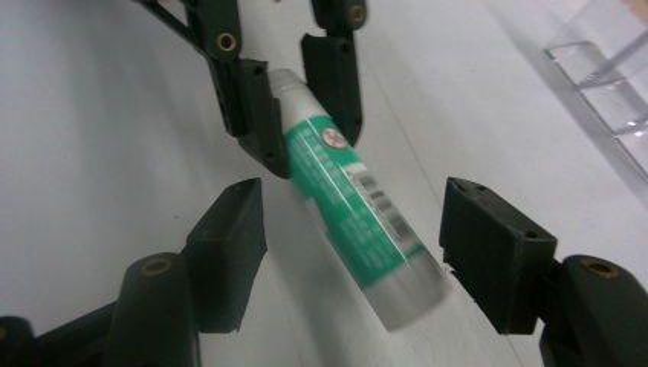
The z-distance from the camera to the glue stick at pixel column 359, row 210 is 10.2 centimetres.
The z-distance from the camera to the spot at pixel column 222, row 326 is 7.0 centimetres.
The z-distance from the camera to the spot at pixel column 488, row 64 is 23.7 centimetres.
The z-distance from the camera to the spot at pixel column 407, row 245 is 9.8 centimetres.
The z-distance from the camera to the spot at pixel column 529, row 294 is 6.9 centimetres.
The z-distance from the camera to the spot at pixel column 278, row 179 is 16.2 centimetres.
